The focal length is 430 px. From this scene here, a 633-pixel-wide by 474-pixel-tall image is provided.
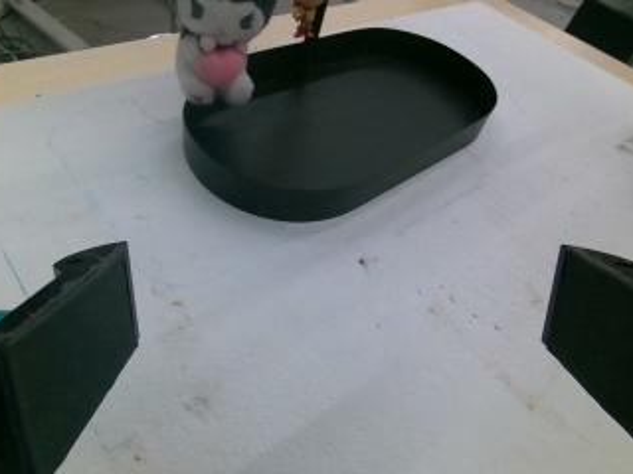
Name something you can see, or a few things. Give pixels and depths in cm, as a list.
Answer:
- plush (218, 50): 26.9 cm
- tray (313, 194): 26.2 cm

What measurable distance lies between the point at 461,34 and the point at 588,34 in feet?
5.794

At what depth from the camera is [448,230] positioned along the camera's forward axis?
0.307 metres

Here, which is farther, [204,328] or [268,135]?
[268,135]

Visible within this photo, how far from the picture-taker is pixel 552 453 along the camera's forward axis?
220mm

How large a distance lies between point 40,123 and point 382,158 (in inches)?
9.87

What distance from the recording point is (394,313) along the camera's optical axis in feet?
0.830

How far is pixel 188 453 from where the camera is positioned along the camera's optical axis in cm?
18.4

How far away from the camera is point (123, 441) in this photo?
0.593ft

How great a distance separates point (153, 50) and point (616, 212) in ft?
1.434

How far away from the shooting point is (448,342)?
0.248m

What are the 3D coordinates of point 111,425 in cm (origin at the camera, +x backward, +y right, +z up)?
(-18.3, -9.0, -8.3)

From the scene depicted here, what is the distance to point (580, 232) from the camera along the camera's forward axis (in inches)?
13.24

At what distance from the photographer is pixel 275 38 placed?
18.16 inches

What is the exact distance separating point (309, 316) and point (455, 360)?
0.085m

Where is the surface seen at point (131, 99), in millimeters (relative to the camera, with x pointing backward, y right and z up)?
(-326, -144, 107)

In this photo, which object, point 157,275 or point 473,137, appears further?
point 473,137

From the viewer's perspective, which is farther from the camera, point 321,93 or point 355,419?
point 321,93
